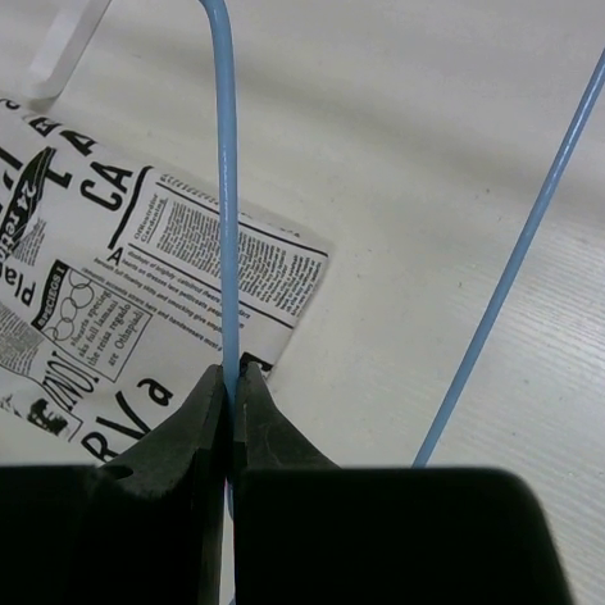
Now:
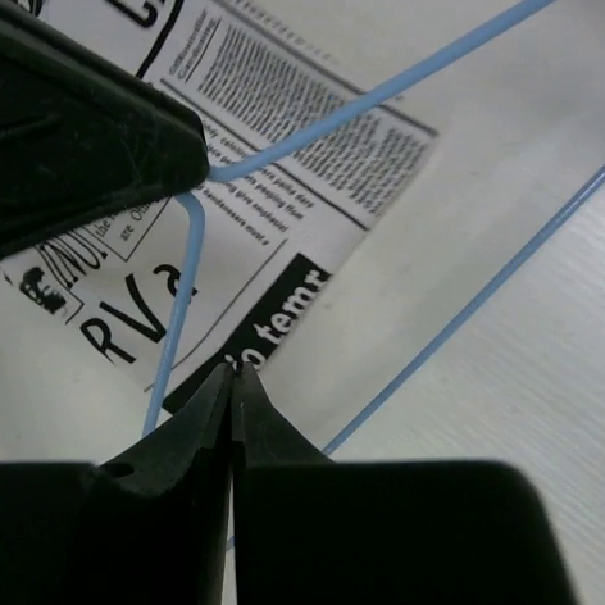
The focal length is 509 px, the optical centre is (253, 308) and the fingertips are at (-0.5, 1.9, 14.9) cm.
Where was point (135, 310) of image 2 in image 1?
[125, 419]
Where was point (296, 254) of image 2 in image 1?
[243, 353]
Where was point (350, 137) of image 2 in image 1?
[269, 265]
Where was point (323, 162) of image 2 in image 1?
[253, 284]
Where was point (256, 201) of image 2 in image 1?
[209, 320]
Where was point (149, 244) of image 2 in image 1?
[131, 365]
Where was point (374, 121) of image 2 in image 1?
[283, 251]
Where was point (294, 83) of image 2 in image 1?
[224, 234]
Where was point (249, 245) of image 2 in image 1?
[208, 352]
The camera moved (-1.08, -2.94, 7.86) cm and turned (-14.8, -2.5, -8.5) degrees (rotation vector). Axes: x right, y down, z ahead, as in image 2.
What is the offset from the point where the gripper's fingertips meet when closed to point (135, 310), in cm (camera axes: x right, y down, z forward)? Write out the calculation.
In image 1: (125, 419)
Lens distortion: small
With the camera's turn undone = (125, 419) rotated by (14.8, 2.5, 8.5) degrees = (146, 268)
Parallax in y = 268 - 310 = -42 px
Pixels from centre = 268 - 308 = -40 px
Depth = (focal length × move down - pixels from centre × move ahead) / parallax = (509 × (-2.94) - (-40) × 7.86) / (-42) = (-1496.46 - (-314.4)) / (-42) = -1182.06 / (-42) = 28.1 cm
Right of the camera = (x - centre x) × depth / focal length = (135 - 253) × 28.1 / 509 = -6.5 cm
Down from the camera = (y - centre y) × depth / focal length = (310 - 308) × 28.1 / 509 = 0.1 cm
From the fingertips = (right, down, depth) - fingertips = (-6.5, 0.1, 28.1) - (-0.5, 1.9, 14.9) = (-6.0, -1.8, 13.2) cm
If I closed now, would that point be between the fingertips? no
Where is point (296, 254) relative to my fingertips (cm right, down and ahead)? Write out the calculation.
In image 1: (243, 353)
Lens distortion: small
With the camera's turn undone = (243, 353) rotated by (14.8, 2.5, 8.5) degrees = (269, 221)
Parallax in y = 221 - 254 = -33 px
Pixels from centre = 221 - 308 = -87 px
Depth = (focal length × move down - pixels from centre × move ahead) / parallax = (509 × (-2.94) - (-87) × 7.86) / (-33) = (-1496.46 - (-683.82)) / (-33) = -812.64 / (-33) = 24.6 cm
Right of the camera = (x - centre x) × depth / focal length = (296 - 253) × 24.6 / 509 = 2.1 cm
Down from the camera = (y - centre y) × depth / focal length = (254 - 308) × 24.6 / 509 = -2.6 cm
From the fingertips = (right, down, depth) - fingertips = (2.1, -2.6, 24.6) - (-0.5, 1.9, 14.9) = (2.6, -4.5, 9.7) cm
If I closed now, would that point be between the fingertips? no
